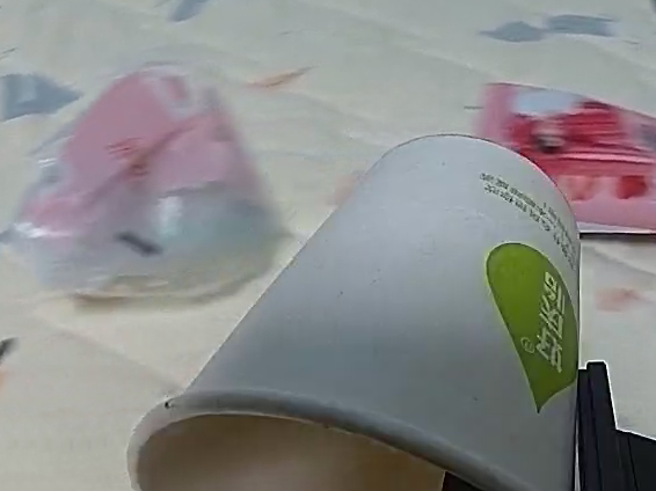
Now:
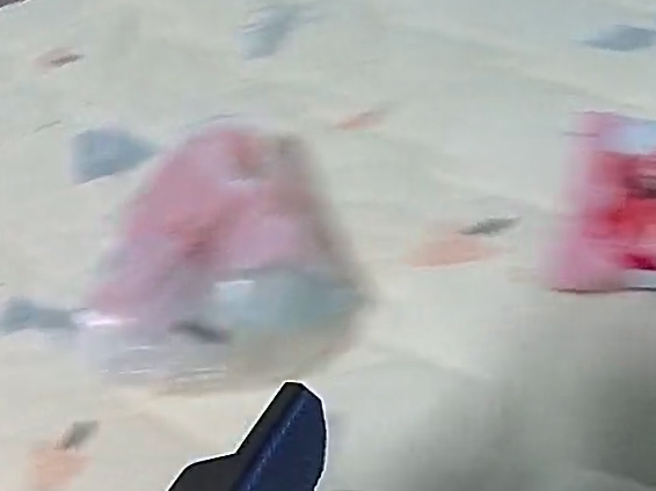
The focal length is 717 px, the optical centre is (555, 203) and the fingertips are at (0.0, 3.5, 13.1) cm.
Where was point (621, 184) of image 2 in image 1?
[518, 140]
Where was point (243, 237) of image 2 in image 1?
[183, 162]
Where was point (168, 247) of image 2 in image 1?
[110, 165]
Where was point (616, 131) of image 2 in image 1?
[513, 96]
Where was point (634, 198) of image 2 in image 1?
[529, 152]
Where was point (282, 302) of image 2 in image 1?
[213, 226]
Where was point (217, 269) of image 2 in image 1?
[158, 189]
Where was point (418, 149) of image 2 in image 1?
[328, 110]
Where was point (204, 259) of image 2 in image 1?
[141, 181]
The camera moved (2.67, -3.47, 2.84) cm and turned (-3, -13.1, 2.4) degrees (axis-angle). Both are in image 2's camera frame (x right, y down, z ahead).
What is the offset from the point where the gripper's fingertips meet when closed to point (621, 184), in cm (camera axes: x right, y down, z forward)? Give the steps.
Same point in image 1: (518, 140)
Lens distortion: small
Corrected for the turn = (518, 140) rotated by (3, 13.1, -2.4) degrees = (680, 99)
Disparity in y = 99 - 184 = -85 px
Pixels from centre = 99 - 203 = -104 px
Depth = (focal length * move down - pixels from centre * move ahead) / disparity = (717 * (-3.47) - (-104) * 2.84) / (-85) = (-2487.99 - (-295.36)) / (-85) = -2192.63 / (-85) = 25.8 cm
Right of the camera = (x - centre x) * depth / focal length = (621 - 555) * 25.8 / 717 = 2.4 cm
Down from the camera = (y - centre y) * depth / focal length = (184 - 203) * 25.8 / 717 = -0.7 cm
Offset = (right, down, depth) - fingertips = (2.4, -0.7, 25.8) - (0.0, 3.5, 13.1) = (2.4, -4.2, 12.7) cm
Between the fingers? no
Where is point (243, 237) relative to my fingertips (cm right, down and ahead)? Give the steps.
Same point in image 1: (183, 162)
Lens distortion: too large to triangulate
Estimated depth ≈ 21.6 cm
Right of the camera ≈ -10.1 cm
Down from the camera ≈ 1.1 cm
Offset = (right, down, depth) - fingertips = (-10.1, 1.1, 21.6) - (0.0, 3.5, 13.1) = (-10.1, -2.4, 8.5) cm
Between the fingers? no
